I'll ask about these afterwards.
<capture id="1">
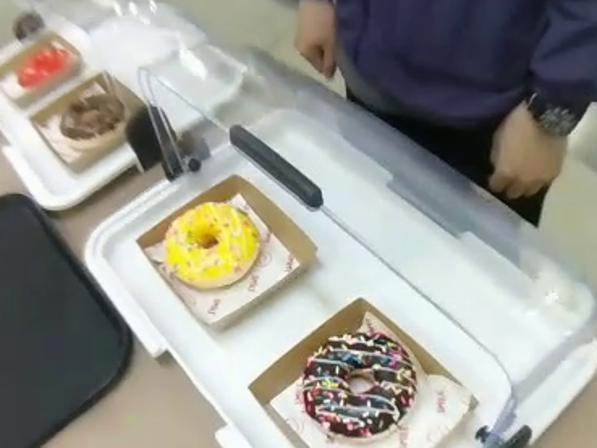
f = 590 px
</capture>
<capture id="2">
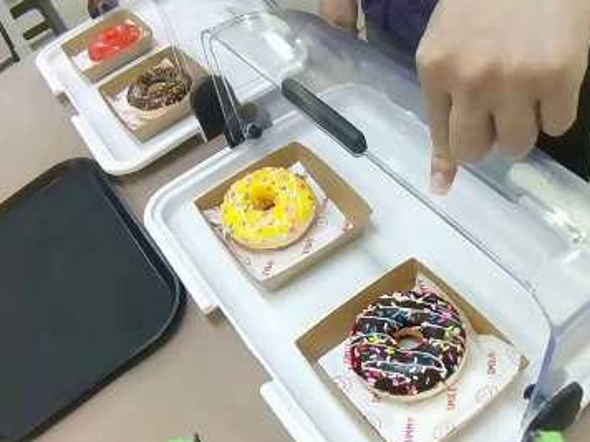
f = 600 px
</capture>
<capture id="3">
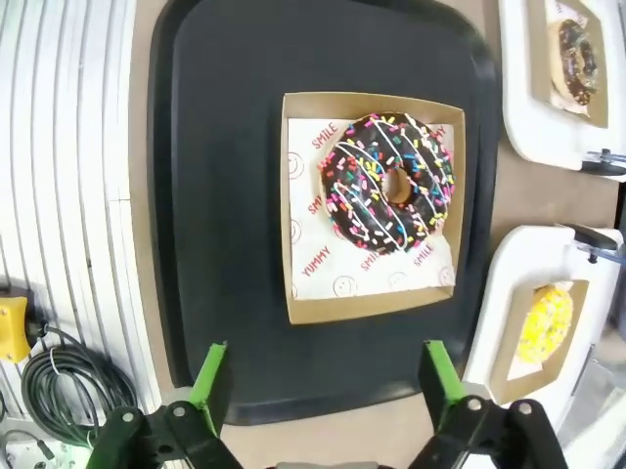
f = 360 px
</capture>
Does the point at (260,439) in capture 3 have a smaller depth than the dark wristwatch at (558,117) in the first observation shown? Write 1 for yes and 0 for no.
1
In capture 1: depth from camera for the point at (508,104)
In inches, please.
25.2 inches
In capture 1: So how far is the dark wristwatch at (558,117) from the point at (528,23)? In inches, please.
4.0 inches
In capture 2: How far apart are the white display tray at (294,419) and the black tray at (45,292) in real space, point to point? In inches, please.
13.8 inches
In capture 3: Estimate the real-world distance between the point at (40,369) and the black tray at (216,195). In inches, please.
13.0 inches
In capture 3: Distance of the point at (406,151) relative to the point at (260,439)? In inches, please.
9.8 inches
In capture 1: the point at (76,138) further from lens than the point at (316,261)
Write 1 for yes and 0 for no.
1
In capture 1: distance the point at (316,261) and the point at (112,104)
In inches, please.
14.7 inches
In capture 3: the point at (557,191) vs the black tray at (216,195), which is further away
The point at (557,191)
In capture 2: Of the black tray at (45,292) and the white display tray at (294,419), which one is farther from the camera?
The black tray
